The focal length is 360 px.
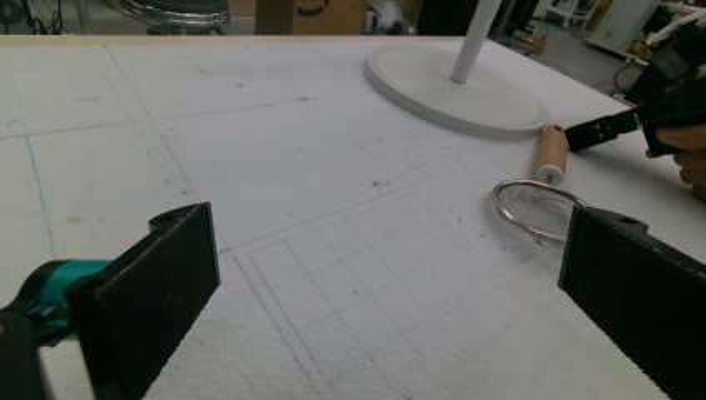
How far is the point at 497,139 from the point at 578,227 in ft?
0.875

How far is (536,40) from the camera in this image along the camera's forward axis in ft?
11.234

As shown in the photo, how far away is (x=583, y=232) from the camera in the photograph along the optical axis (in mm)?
87

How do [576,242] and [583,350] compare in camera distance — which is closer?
[576,242]

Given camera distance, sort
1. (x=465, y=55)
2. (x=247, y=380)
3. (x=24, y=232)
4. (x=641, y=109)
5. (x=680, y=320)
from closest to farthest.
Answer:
(x=680, y=320)
(x=247, y=380)
(x=24, y=232)
(x=641, y=109)
(x=465, y=55)

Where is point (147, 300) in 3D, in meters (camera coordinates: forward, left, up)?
(0.067, 0.038, -0.019)

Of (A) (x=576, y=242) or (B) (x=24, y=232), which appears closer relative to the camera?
(A) (x=576, y=242)

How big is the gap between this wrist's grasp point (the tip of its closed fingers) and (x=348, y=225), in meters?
0.095

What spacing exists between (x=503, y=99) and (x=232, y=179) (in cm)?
31.3

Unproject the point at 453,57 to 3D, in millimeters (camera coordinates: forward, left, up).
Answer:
(475, -132, 188)

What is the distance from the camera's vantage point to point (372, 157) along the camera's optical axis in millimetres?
268

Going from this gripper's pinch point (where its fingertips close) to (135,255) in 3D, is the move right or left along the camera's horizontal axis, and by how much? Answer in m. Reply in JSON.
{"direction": "left", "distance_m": 0.050}

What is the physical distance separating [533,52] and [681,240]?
357.4 centimetres

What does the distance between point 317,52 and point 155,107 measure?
0.209m

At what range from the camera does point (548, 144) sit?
326 mm

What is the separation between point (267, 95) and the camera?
30.6 centimetres

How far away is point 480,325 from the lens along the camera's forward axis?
175mm

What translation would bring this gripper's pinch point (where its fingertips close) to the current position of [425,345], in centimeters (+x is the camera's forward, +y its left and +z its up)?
(4.7, -2.2, -5.7)

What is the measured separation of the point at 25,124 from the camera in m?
0.214

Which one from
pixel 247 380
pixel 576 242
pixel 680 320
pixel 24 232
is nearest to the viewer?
pixel 680 320

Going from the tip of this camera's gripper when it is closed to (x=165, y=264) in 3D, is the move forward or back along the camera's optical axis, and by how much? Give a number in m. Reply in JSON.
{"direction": "back", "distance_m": 0.040}

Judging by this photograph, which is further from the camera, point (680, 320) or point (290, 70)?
point (290, 70)

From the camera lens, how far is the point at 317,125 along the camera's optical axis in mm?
286

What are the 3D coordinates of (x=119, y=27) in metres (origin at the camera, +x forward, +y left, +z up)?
(1.701, 1.112, 0.818)

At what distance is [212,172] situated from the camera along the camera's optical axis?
0.217m

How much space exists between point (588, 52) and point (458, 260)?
458.9 cm

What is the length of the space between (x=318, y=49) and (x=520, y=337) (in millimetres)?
366
